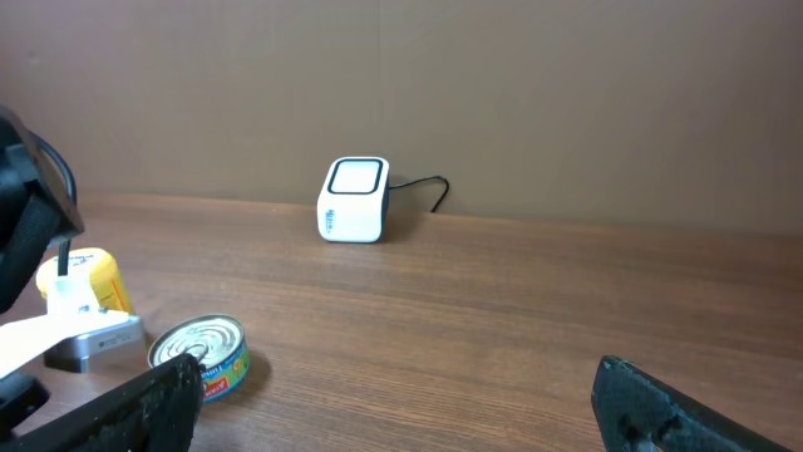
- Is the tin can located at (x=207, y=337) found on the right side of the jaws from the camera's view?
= nope
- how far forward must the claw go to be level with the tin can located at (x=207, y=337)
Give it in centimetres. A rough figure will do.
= 20
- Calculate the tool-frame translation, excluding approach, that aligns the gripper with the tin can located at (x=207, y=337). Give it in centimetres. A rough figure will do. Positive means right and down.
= (-16, 16)
